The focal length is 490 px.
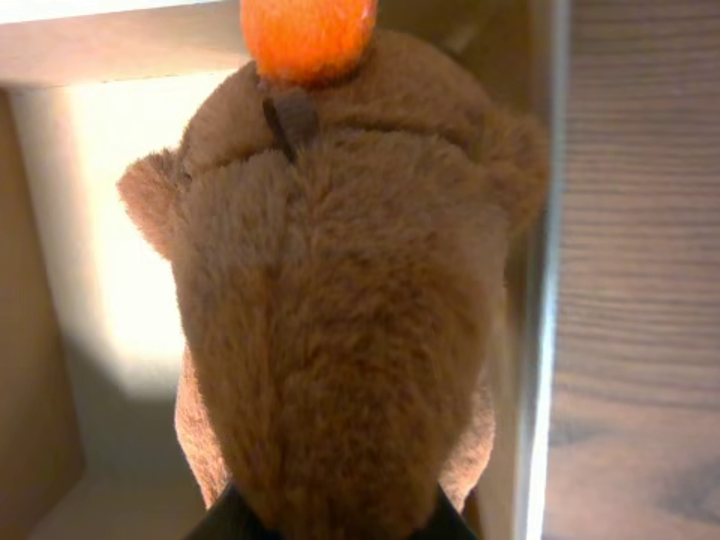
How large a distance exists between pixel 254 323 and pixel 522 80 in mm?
155

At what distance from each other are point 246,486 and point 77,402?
20.2 centimetres

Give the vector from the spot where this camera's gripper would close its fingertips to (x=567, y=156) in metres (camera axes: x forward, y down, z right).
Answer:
(0.099, -0.078, 0.086)

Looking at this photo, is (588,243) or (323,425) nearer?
(323,425)

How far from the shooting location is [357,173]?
0.074 metres

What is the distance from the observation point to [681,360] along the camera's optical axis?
0.214m

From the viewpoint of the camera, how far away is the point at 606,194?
0.197m

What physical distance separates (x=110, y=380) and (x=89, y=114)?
0.118 m

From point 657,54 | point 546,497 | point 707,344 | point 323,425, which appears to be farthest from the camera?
point 546,497

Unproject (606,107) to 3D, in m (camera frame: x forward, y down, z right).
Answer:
(0.189, -0.062, 0.093)

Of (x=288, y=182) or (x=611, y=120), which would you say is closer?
(x=288, y=182)

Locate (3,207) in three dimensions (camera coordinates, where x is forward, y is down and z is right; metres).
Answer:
(0.181, -0.024, -0.140)

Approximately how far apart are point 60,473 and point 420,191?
225 mm

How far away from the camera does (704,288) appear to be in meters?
0.206

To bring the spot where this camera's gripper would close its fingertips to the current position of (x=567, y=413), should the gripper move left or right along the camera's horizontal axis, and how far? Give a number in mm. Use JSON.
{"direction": "right", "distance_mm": 98}

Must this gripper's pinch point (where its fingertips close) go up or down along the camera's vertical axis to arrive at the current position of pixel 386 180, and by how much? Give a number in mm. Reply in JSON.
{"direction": "up", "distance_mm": 48}

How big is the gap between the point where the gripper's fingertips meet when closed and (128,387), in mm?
162

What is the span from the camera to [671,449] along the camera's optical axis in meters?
0.225

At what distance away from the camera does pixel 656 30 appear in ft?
0.596

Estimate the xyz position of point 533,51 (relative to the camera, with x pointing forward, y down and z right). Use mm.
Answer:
(177, -78, 62)

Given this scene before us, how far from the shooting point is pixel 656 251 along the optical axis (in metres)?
0.203

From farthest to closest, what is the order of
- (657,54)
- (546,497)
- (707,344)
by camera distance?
(546,497) > (707,344) > (657,54)

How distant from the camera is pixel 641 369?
0.216 metres

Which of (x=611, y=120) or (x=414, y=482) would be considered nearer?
(x=414, y=482)

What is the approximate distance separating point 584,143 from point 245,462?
0.180 metres

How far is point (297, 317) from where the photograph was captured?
0.066m

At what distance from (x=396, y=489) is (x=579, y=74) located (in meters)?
0.178
